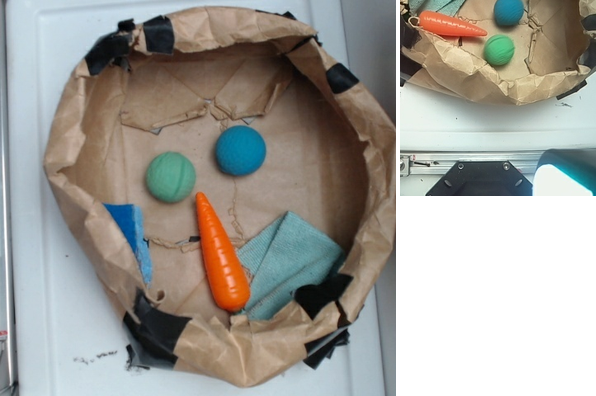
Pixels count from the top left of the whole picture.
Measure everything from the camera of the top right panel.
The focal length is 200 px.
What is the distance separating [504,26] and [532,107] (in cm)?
12.9

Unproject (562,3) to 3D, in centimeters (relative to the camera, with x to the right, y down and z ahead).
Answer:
(9.8, -14.3, 32.3)

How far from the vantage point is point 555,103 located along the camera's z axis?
327 millimetres

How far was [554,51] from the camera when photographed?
0.317 m

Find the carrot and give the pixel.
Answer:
(450, 24)

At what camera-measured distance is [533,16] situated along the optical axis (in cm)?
31.7

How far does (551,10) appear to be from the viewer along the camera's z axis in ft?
1.053

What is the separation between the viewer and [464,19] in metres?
0.294

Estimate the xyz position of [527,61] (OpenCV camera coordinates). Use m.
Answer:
(0.043, -0.054, 0.312)

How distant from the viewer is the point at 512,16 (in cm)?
29.3

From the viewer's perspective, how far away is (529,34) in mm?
317

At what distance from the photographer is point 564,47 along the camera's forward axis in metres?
0.317
